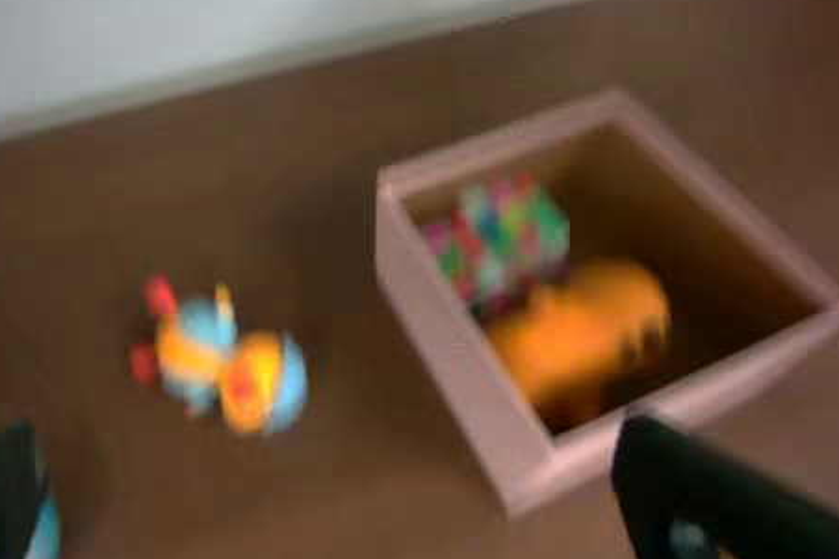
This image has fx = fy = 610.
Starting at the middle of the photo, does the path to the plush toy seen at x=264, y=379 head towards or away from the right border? Away from.
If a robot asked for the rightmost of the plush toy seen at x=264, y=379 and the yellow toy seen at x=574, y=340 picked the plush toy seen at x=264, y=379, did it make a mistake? Yes.
